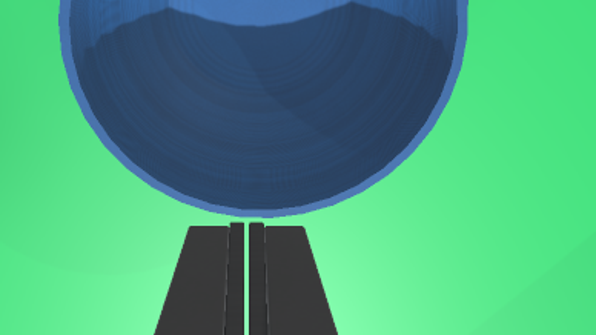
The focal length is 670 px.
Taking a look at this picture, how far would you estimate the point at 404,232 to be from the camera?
282 mm

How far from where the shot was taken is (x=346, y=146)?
228 mm

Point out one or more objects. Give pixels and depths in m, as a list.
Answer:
- bowl [263,36]: 0.234 m

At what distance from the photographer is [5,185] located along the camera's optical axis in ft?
0.844

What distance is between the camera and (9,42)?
23.2 centimetres

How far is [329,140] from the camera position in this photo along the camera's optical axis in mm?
232

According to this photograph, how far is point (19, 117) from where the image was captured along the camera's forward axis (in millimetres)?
245

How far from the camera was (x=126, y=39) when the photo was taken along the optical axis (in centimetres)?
21.5

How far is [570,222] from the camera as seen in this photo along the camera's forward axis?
286mm

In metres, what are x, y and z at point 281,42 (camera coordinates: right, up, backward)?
(-0.006, 0.045, -0.236)
